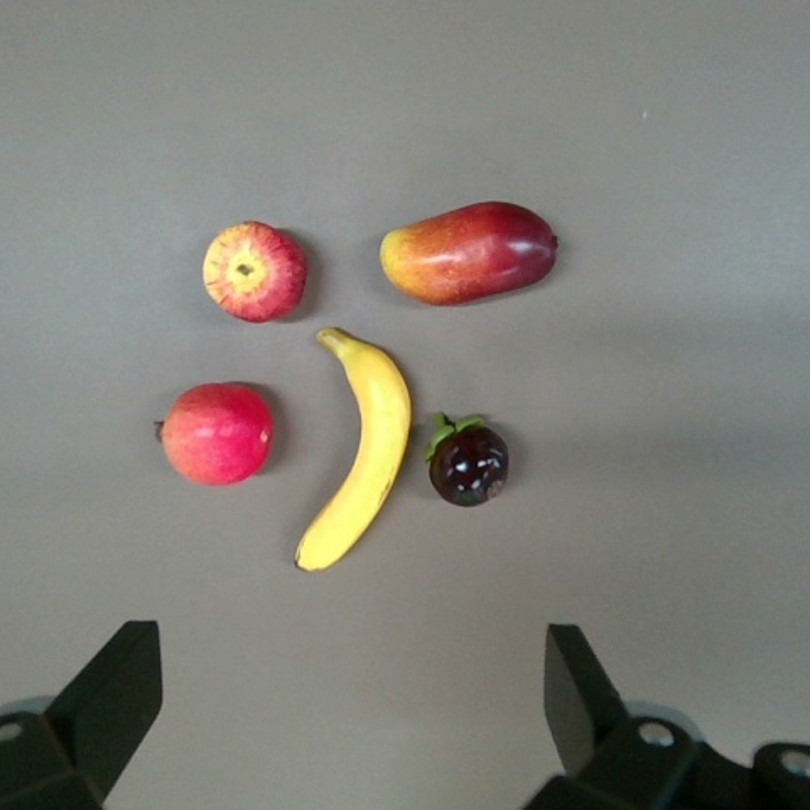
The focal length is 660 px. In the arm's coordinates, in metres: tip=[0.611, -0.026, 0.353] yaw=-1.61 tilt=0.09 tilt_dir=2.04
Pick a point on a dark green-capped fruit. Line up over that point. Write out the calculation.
Dark green-capped fruit: at (464, 454)
Spot straight below the gripper: (416, 431)
Gap right in the image ~ 0.036 m
Gap up in the image ~ -0.009 m
Image right, in the arm's axes = (cos(yaw), sin(yaw)) = (cos(-1.61), sin(-1.61)) = (-0.039, -0.999)
Image up, in the arm's axes = (-sin(yaw), cos(yaw)) = (0.999, -0.039)
Move = gap right * image right + gap up * image up = 0.036 * (-0.039, -0.999) + (-0.009) * (0.999, -0.039) = (-0.010, -0.036) m
Target = tip + move = (0.611, -0.026) + (-0.010, -0.036) = (0.601, -0.062) m
Length of the move = sqrt((-0.010)**2 + (-0.036)**2) = 0.037 m
Lined up before moving (within 0.02 m)? 0.037 >= 0.02, so no
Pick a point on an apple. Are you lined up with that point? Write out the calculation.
Apple: at (255, 265)
Spot straight below the gripper: (416, 431)
Gap right in the image ~ -0.105 m
Gap up in the image ~ 0.125 m
Image right, in the arm's axes = (cos(yaw), sin(yaw)) = (cos(-1.61), sin(-1.61)) = (-0.039, -0.999)
Image up, in the arm's axes = (-sin(yaw), cos(yaw)) = (0.999, -0.039)
Move = gap right * image right + gap up * image up = -0.105 * (-0.039, -0.999) + 0.125 * (0.999, -0.039) = (0.129, 0.100) m
Target = tip + move = (0.611, -0.026) + (0.129, 0.100) = (0.740, 0.074) m
Length of the move = sqrt(0.129**2 + 0.100**2) = 0.163 m
Lined up (within 0.02 m)? 0.163 >= 0.02, so no
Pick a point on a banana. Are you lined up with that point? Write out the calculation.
Banana: at (378, 387)
Spot straight below the gripper: (416, 431)
Gap right in the image ~ -0.026 m
Gap up in the image ~ 0.038 m
Image right, in the arm's axes = (cos(yaw), sin(yaw)) = (cos(-1.61), sin(-1.61)) = (-0.039, -0.999)
Image up, in the arm's axes = (-sin(yaw), cos(yaw)) = (0.999, -0.039)
Move = gap right * image right + gap up * image up = -0.026 * (-0.039, -0.999) + 0.038 * (0.999, -0.039) = (0.039, 0.024) m
Target = tip + move = (0.611, -0.026) + (0.039, 0.024) = (0.650, -0.002) m
Length of the move = sqrt(0.039**2 + 0.024**2) = 0.046 m
Lined up (within 0.02 m)? 0.046 >= 0.02, so no
